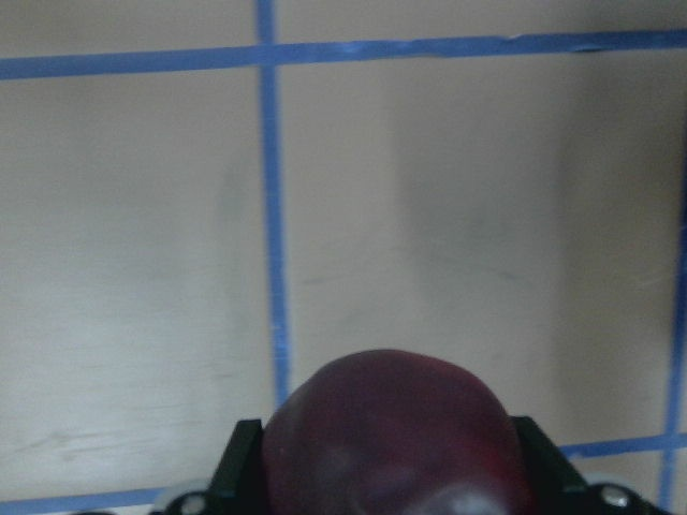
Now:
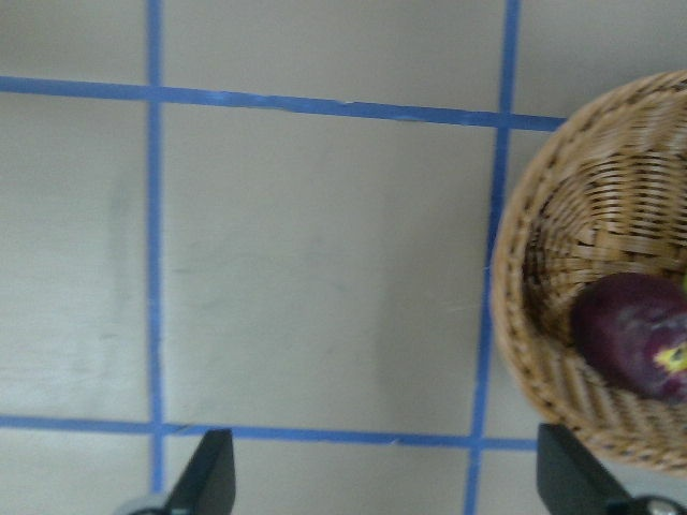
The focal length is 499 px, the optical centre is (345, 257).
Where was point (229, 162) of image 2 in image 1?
[364, 133]
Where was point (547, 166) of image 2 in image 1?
out of view
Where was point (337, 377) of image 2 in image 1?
[511, 387]
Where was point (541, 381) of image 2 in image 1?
out of view
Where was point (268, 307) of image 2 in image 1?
[424, 313]
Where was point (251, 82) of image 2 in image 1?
[387, 20]
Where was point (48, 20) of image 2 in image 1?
out of view
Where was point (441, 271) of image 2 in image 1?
[630, 244]
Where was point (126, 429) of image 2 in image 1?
hidden
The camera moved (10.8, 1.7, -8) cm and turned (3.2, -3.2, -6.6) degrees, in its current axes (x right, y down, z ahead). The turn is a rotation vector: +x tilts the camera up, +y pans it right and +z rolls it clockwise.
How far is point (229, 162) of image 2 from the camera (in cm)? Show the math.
Match in image 1: (364, 133)
Lens distortion: small
Corrected for the turn = (364, 133) rotated by (-3.2, 3.2, 6.6) degrees = (404, 166)
Disparity in x = 404 - 229 = 175 px
Pixels from centre = 404 - 345 = 59 px
Depth = (focal length * move right - pixels from centre * move ahead) / disparity = (499 * 10.8 - 59 * (-8)) / 175 = (5389.2 - (-472)) / 175 = 5861.2 / 175 = 33.5 cm
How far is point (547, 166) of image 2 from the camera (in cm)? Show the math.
Match in image 1: out of view, so can't triangulate
Estimated depth: about 28.0 cm
